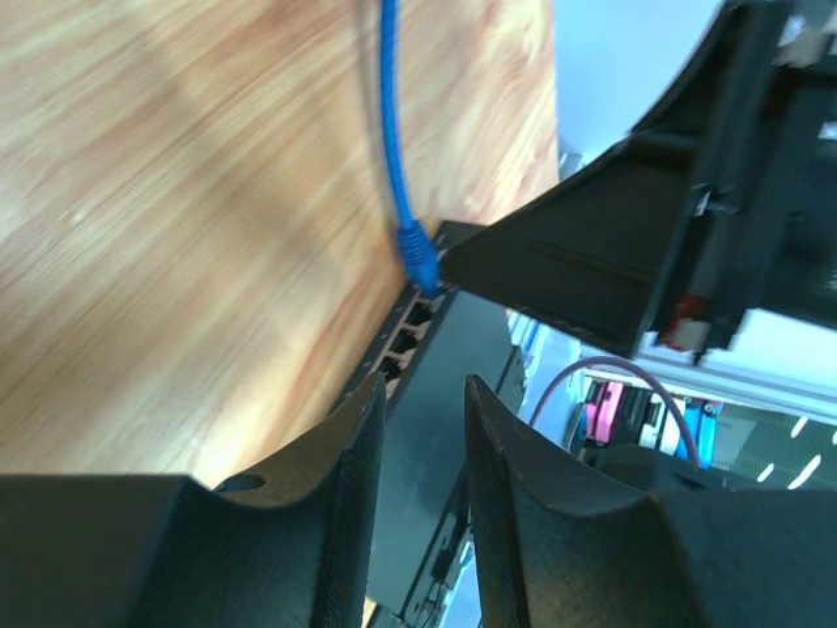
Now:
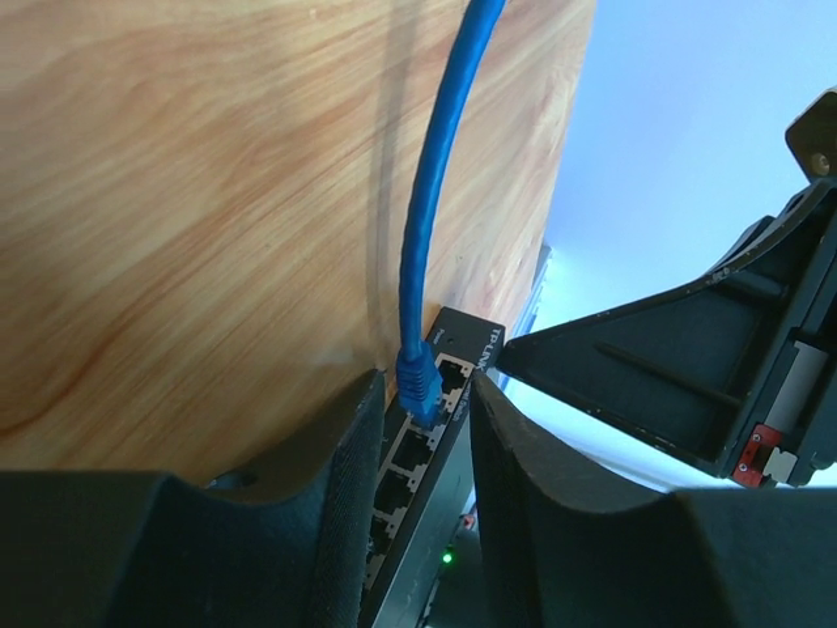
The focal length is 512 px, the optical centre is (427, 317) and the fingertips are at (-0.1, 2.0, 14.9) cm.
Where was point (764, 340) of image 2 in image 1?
[676, 207]
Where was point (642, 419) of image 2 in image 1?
[567, 309]
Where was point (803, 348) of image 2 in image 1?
[715, 208]
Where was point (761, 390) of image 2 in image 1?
[675, 261]
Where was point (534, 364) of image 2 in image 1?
[469, 270]
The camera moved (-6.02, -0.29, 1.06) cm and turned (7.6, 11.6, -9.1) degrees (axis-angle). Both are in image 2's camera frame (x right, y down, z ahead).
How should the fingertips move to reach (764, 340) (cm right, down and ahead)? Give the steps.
In image 1: (676, 207)
Lens distortion: small
Corrected for the turn = (676, 207) rotated by (-7.6, -11.6, 9.1) degrees = (563, 311)
Disparity in x = 563 − 764 = -201 px
Pixels from centre = 563 − 427 = 136 px
Depth = (focal length × move right − pixels from centre × move ahead) ÷ disparity = (512 × (-6.02) − 136 × 1.06) ÷ (-201) = (-3082.24 − 144.16) ÷ (-201) = -3226.4 ÷ (-201) = 16.1 cm
Right of the camera ≈ 10.8 cm
Down from the camera ≈ 0.7 cm
From the fingertips = (right, down, depth) − fingertips = (10.8, 0.7, 16.1) − (-0.1, 2.0, 14.9) = (10.9, -1.3, 1.2) cm
Between the fingers? no
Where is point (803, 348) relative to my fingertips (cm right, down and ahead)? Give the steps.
In image 1: (715, 208)
Lens distortion: small
Corrected for the turn = (715, 208) rotated by (-7.6, -11.6, 9.1) degrees = (595, 318)
Disparity in x = 595 − 803 = -208 px
Pixels from centre = 595 − 427 = 168 px
Depth = (focal length × move right − pixels from centre × move ahead) ÷ disparity = (512 × (-6.02) − 168 × 1.06) ÷ (-208) = (-3082.24 − 178.08) ÷ (-208) = -3260.32 ÷ (-208) = 15.7 cm
Right of the camera ≈ 11.7 cm
Down from the camera ≈ 1.0 cm
From the fingertips = (right, down, depth) − fingertips = (11.7, 1.0, 15.7) − (-0.1, 2.0, 14.9) = (11.8, -1.0, 0.8) cm
Between the fingers? no
